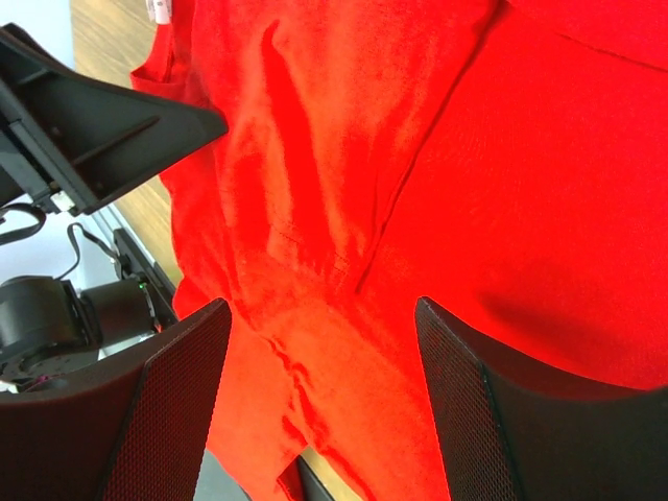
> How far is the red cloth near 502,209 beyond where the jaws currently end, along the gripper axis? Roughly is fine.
3 cm.
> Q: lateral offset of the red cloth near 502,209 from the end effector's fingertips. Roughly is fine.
7 cm right.
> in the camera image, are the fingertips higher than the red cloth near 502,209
No.
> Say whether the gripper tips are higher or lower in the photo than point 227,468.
Higher.
